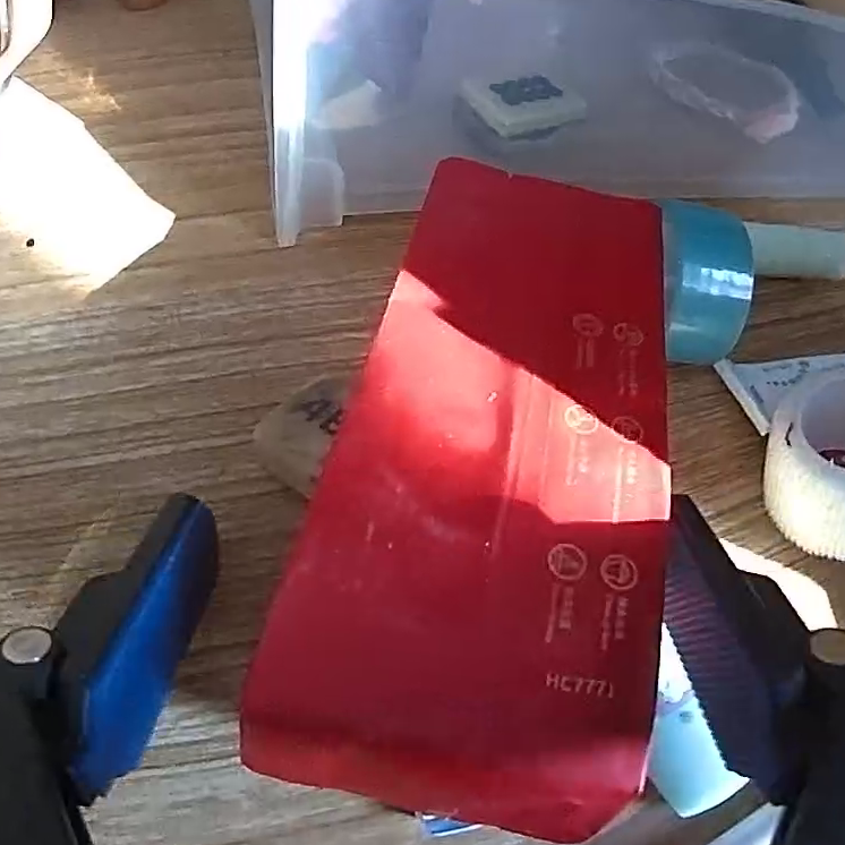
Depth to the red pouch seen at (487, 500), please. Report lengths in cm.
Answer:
About 10.1 centimeters
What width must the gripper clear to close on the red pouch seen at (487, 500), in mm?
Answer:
About 53 millimeters
